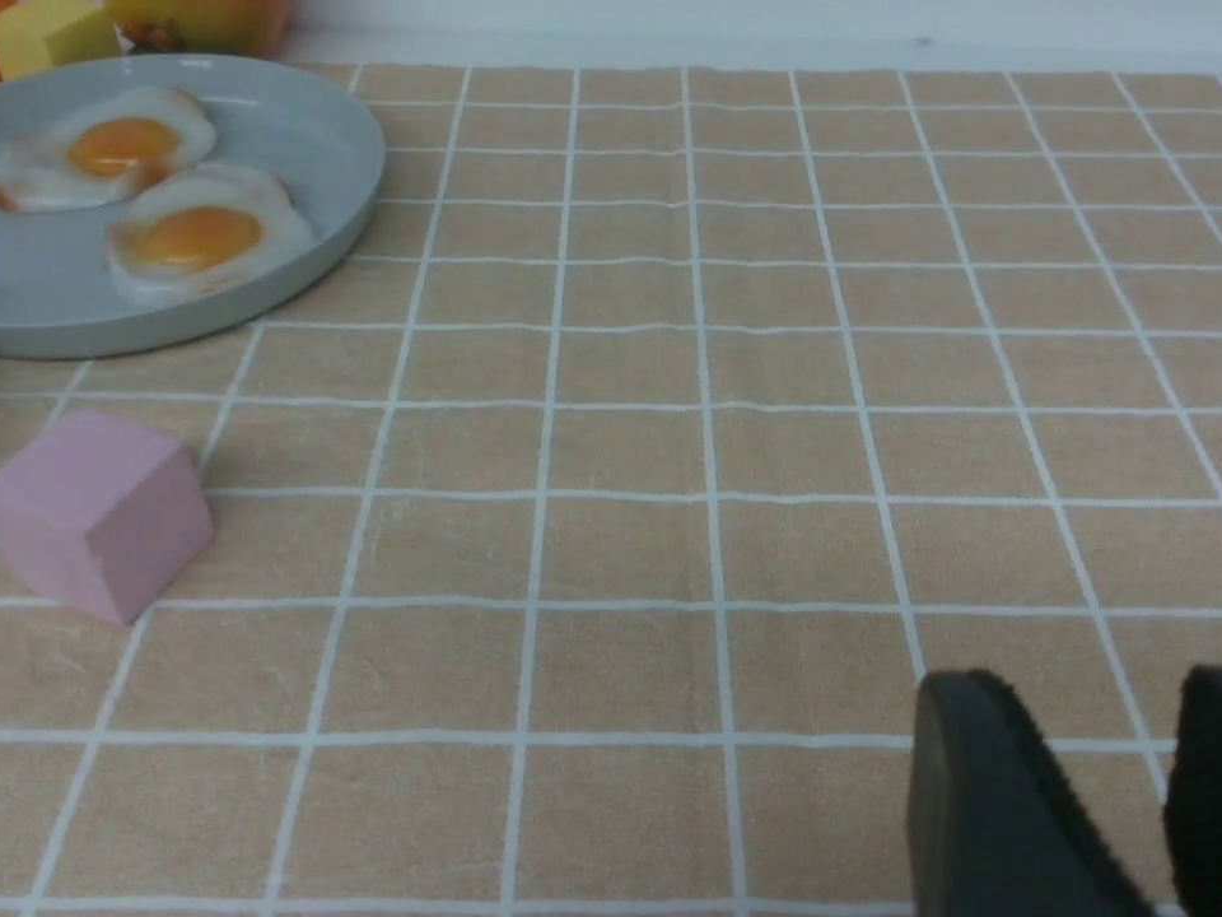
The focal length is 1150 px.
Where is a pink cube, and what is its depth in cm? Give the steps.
Position in the image: (94, 510)
Edge pixels: (26, 585), (173, 437)
Apparent size = sqrt((173 - 26)**2 + (585 - 437)**2) = 209 px
Physical size ~ 5.3 cm
Depth = focal length * physical size / apparent size = 1150 * 5.3 / 209 = 29.2 cm
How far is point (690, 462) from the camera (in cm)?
32.9
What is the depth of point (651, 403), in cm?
34.8
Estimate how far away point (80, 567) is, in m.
0.273
